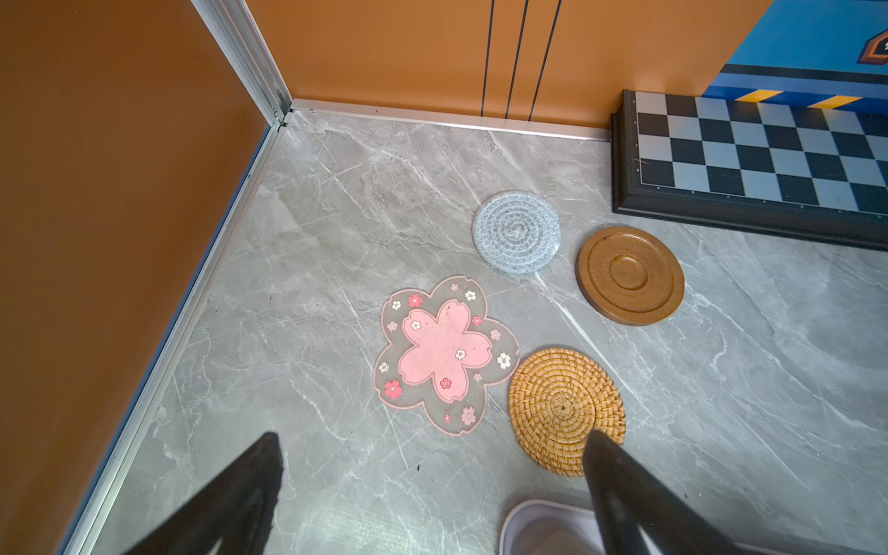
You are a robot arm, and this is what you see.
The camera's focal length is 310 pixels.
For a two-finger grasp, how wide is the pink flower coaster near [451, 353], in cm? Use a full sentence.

The physical width of the pink flower coaster near [451, 353] comes out to 14 centimeters.

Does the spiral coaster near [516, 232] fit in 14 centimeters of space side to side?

Yes

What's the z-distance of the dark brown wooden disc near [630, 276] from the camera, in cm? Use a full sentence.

The dark brown wooden disc near [630, 276] is at a depth of 35 centimeters.

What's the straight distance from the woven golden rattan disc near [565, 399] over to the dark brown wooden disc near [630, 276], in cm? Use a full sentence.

The distance from the woven golden rattan disc near [565, 399] to the dark brown wooden disc near [630, 276] is 15 centimeters.

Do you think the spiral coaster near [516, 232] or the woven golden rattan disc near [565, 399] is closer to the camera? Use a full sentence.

Checking the spiral coaster near [516, 232] against the woven golden rattan disc near [565, 399], the one with less depth is the woven golden rattan disc.

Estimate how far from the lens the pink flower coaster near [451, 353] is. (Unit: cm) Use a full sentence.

From the viewpoint of this photo, the pink flower coaster near [451, 353] is 33 centimeters away.

